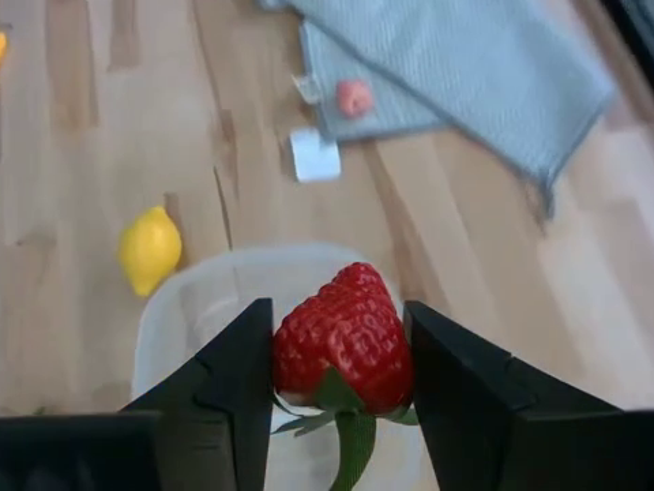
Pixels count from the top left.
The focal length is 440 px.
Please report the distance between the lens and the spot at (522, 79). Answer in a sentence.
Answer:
That's 372 mm.
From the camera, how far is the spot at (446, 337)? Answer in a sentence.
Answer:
It's roughly 83 mm from the lens.
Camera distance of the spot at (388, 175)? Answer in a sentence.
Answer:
The camera is 353 mm from the spot at (388, 175).
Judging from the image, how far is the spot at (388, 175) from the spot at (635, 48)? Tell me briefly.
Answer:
236 mm
